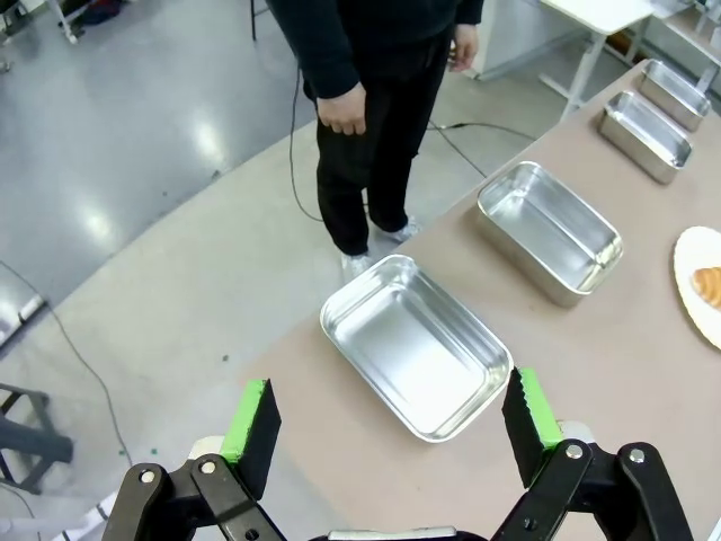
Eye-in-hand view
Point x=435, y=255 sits 0.51 meters from the camera.
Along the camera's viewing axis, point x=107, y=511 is 1.03 meters out.
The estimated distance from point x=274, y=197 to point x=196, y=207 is 0.35 meters.
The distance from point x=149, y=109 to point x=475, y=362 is 2.32 meters.
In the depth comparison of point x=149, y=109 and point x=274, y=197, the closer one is point x=274, y=197.
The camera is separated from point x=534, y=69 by 2.12 meters.
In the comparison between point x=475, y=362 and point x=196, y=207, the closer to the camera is point x=475, y=362.
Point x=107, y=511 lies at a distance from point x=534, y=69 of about 3.02 meters.
